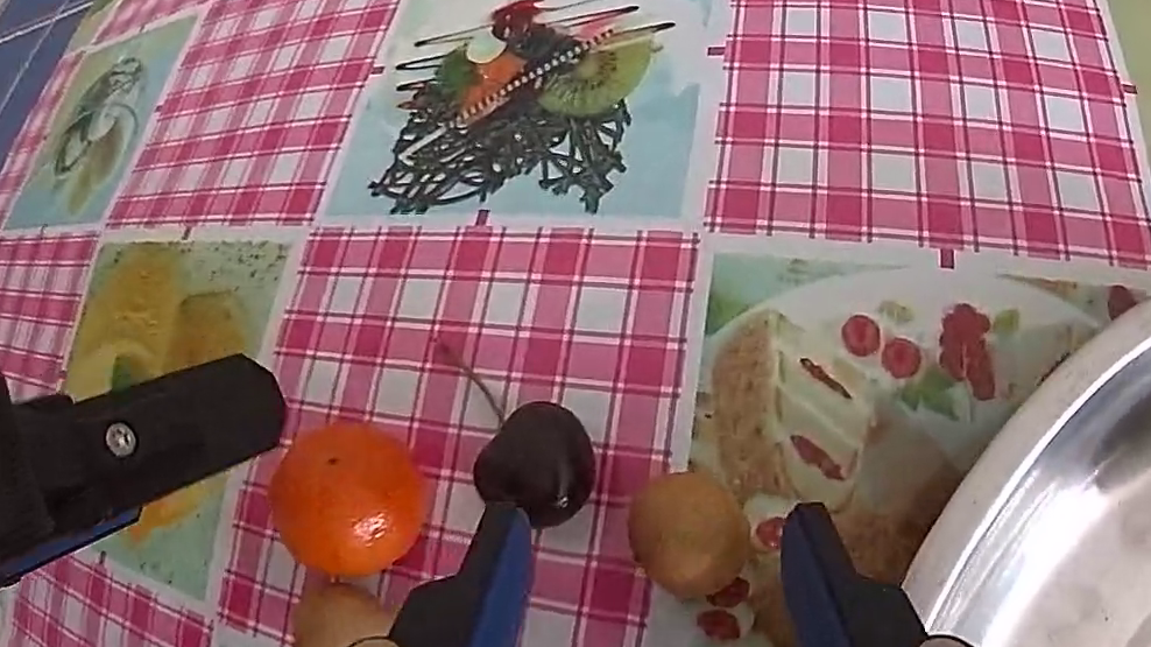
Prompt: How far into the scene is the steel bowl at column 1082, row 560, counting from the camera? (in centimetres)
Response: about 13.3 centimetres

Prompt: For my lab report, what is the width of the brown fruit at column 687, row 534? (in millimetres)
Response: about 22 millimetres

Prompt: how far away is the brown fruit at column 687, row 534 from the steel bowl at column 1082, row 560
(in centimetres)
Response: about 9.0 centimetres

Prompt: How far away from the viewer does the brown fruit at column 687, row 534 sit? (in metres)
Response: about 0.132 metres

